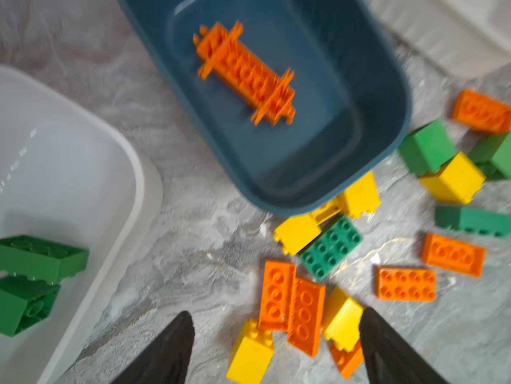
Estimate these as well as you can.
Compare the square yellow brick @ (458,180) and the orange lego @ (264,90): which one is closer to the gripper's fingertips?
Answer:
the orange lego
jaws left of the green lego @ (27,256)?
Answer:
no
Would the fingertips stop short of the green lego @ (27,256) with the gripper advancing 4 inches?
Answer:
no
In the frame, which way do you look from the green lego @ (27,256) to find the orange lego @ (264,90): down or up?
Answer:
up
